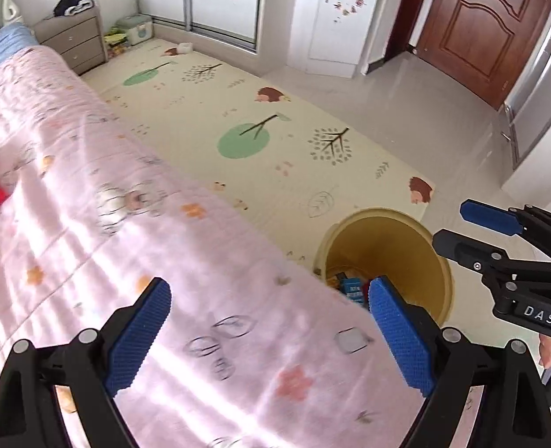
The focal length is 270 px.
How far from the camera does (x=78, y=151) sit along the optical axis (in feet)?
0.631

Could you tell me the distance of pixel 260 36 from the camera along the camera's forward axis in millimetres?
1041

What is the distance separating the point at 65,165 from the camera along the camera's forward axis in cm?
18.1

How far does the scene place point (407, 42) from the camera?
5.631 ft

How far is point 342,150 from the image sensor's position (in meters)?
0.989

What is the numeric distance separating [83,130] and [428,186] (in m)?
1.100

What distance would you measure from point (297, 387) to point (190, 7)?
5.767ft

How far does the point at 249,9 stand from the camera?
3.235 ft

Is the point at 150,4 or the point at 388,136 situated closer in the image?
the point at 388,136

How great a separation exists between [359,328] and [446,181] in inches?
44.28

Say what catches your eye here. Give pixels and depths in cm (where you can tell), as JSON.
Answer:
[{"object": "pink quilt", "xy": [92, 247], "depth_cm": 15.0}, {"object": "wooden door", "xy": [489, 4]}]

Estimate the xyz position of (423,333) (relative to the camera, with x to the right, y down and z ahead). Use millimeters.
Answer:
(48, 36, 74)

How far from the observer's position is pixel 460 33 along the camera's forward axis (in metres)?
1.387

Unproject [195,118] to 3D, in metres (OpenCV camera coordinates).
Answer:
(-0.317, -0.414, 0.987)

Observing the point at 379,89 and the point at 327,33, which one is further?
the point at 379,89

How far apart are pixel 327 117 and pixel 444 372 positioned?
45.51 inches

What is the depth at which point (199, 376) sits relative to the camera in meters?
0.118

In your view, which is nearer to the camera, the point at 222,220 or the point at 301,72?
the point at 222,220
